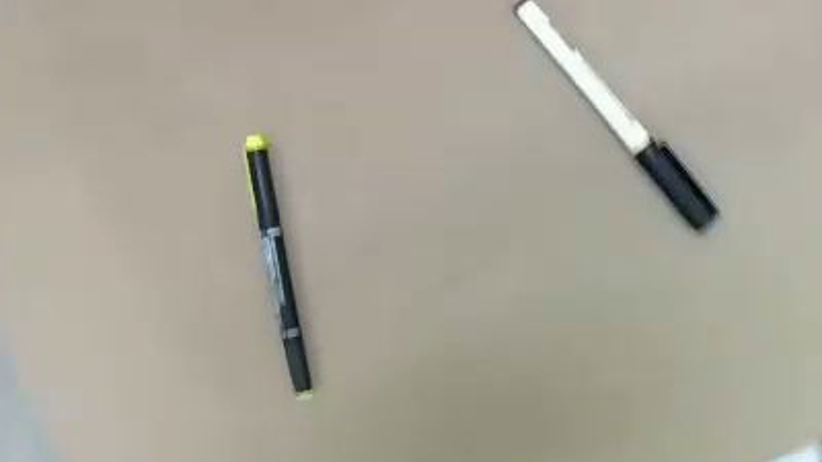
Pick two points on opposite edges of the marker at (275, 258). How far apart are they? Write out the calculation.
Physical size ≈ 13.7 cm
Endpoints: (252, 136), (302, 398)
Size in the image = √((302 − 252)² + (398 − 136)²) = 267 px
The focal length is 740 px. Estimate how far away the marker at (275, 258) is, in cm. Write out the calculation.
Depth = focal length × physical size ÷ size in the image = 740 × 13.7 ÷ 267 = 38.0 cm
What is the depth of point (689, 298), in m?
0.363
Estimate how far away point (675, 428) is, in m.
0.378
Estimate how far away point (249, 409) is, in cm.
38.7
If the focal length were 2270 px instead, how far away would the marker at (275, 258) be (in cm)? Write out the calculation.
Depth = focal length × physical size ÷ size in the image = 2270 × 13.7 ÷ 267 = 116.5 cm
